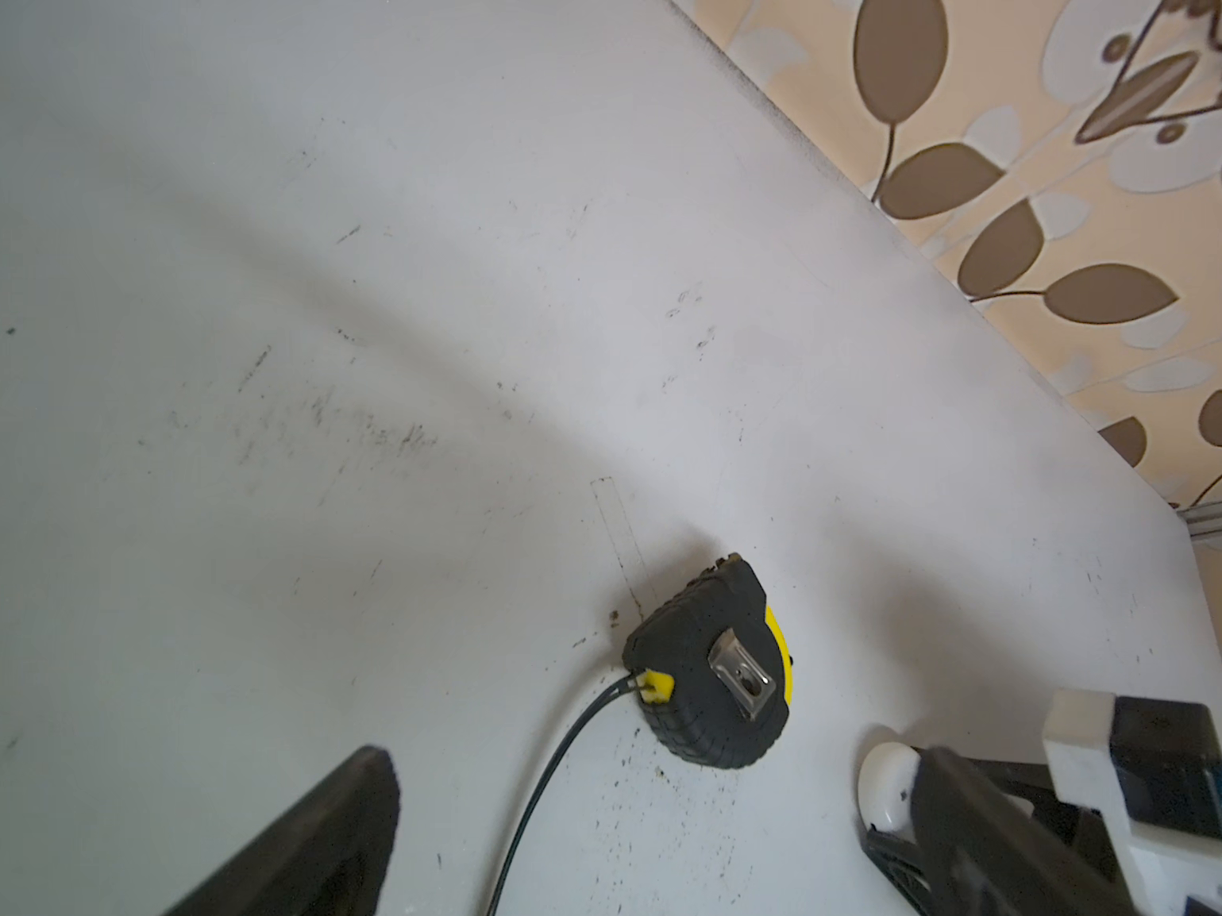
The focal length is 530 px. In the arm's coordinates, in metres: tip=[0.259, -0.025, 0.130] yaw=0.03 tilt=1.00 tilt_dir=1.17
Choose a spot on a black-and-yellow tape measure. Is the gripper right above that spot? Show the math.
Black-and-yellow tape measure: at (708, 660)
Spot straight below the gripper: (462, 755)
Offset right in the picture ≈ 0.084 m
Offset up in the picture ≈ 0.030 m
Picture right, in the arm's axes = (cos(yaw), sin(yaw)) = (cos(0.03), sin(0.03)) = (1.000, 0.030)
Picture up, in the arm's axes = (-sin(yaw), cos(yaw)) = (-0.030, 1.000)
Move = offset right × picture right + offset up × picture up = 0.084 × (1.000, 0.030) + 0.030 × (-0.030, 1.000) = (0.083, 0.033) m
New position = tip + move = (0.259, -0.025) + (0.083, 0.033) = (0.342, 0.008) m
Length of the move = √(0.083² + 0.033²) = 0.089 m
Lined up (within 0.02 m)? 0.089 ≥ 0.02, so no
